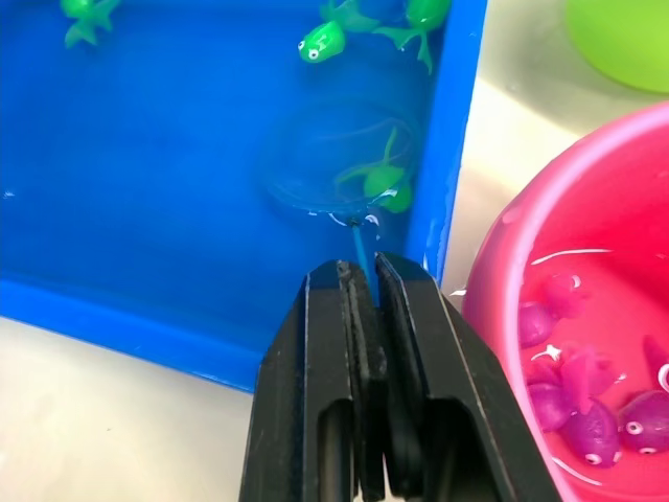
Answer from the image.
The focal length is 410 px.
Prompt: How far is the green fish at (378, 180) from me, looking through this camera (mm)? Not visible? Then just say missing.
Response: ~165 mm.

